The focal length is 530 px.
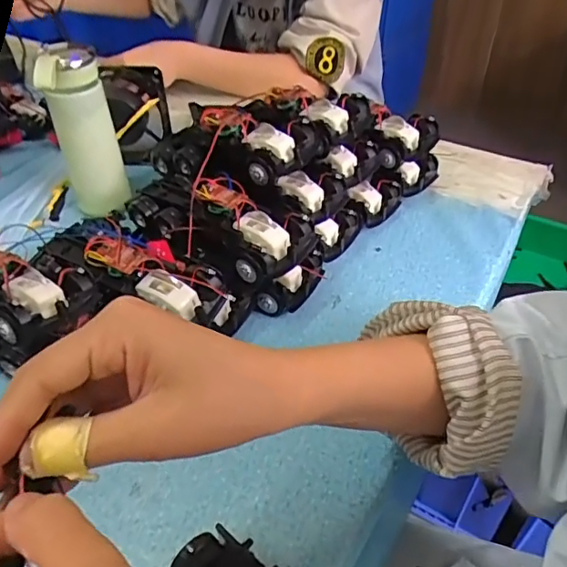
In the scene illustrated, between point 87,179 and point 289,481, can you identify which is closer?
point 289,481

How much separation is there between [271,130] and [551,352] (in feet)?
1.044

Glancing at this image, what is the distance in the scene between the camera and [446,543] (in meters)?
0.448

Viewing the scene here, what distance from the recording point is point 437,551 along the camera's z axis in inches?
17.30

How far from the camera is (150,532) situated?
0.347 metres

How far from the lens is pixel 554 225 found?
1104mm

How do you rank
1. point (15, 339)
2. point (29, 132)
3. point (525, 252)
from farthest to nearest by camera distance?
1. point (525, 252)
2. point (29, 132)
3. point (15, 339)

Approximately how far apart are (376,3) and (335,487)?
0.887m

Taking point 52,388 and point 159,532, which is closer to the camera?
point 52,388

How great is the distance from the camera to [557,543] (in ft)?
0.933

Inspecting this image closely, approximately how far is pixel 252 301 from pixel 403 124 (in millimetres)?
295

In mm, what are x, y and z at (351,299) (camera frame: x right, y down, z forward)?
(67, 16, 515)

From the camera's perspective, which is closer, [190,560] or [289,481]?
[190,560]

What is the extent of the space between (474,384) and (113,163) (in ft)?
1.584

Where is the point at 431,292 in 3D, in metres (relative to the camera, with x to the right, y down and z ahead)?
(0.147, 0.009, 0.521)

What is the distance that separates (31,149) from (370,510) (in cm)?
67.7

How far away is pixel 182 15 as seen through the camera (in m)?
1.153

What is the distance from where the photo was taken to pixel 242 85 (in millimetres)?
873

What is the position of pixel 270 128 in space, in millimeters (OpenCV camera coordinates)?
(-13, -148, 504)

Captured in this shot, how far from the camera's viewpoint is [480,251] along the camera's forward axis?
0.571 metres

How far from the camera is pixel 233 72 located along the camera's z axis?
86.7 centimetres

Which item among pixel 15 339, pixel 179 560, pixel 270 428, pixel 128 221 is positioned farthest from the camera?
pixel 128 221

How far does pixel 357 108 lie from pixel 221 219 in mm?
198
